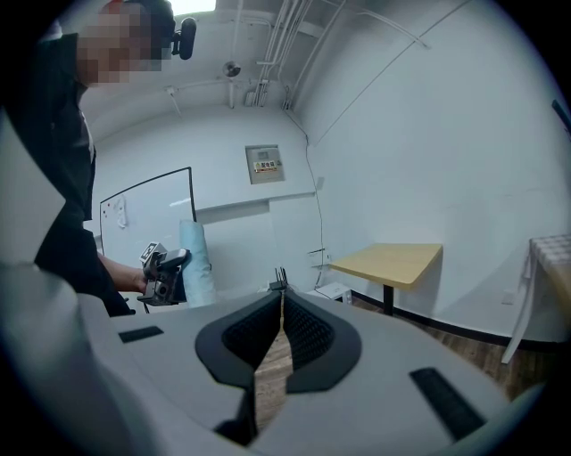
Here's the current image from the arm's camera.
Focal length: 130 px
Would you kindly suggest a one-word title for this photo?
Gripper
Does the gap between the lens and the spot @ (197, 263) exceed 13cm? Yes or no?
yes
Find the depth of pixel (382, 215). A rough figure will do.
107cm, roughly.
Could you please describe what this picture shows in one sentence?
A wide-angle view looks past black gripper jaws into a white-walled room with a whiteboard and tables, where a person in dark clothing on the left holds a device near a light blue roll-shaped object.
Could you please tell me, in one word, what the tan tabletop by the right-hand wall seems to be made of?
Wood
